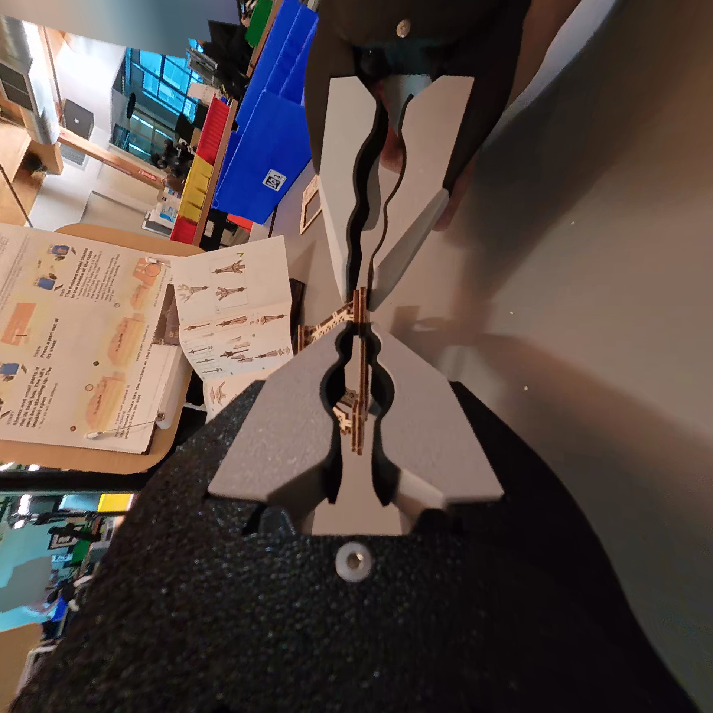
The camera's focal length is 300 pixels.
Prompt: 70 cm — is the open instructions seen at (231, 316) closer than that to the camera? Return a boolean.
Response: true

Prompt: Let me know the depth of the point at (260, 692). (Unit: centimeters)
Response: around 3.8 cm

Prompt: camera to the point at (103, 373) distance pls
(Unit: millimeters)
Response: around 406 mm

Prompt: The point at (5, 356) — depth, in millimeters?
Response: around 390 mm

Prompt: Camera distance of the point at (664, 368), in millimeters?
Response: around 109 mm

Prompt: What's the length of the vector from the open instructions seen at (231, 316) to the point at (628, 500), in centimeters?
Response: around 39.6 cm

